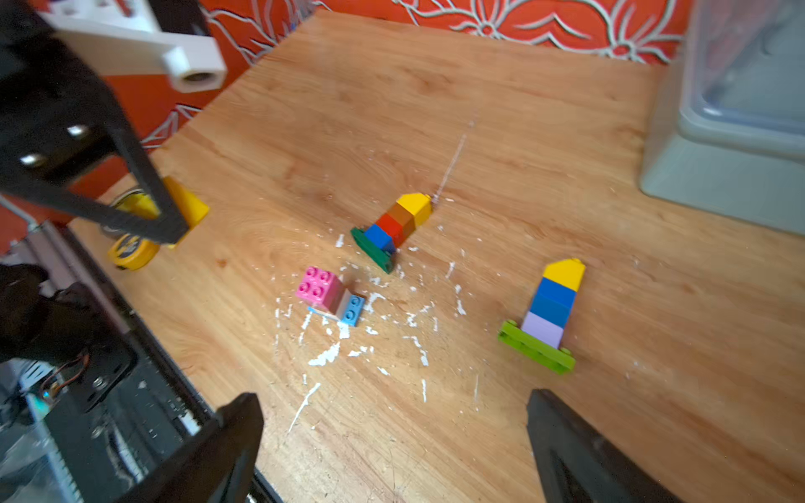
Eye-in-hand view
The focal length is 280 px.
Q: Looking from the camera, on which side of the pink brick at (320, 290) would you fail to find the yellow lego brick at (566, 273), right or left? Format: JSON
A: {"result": "left"}
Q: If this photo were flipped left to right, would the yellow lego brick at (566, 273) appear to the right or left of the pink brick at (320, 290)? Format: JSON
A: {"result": "left"}
